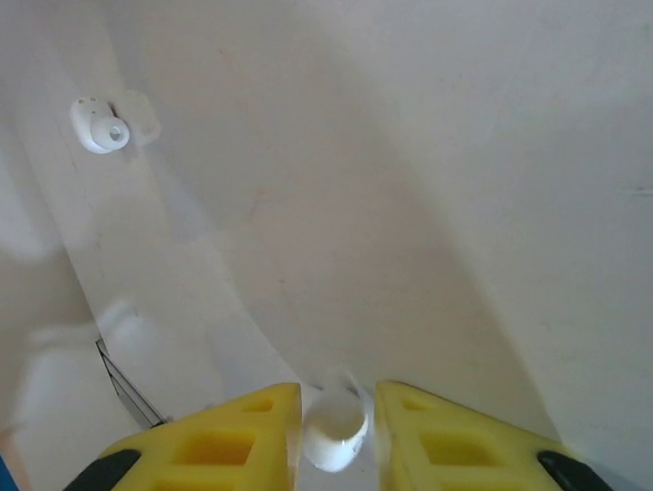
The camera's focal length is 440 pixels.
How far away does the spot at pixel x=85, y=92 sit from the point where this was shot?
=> 19.3 centimetres.
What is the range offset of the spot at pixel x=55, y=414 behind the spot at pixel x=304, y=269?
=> 39.6 centimetres.
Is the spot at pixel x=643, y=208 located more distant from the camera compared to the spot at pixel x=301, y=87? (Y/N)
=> N.
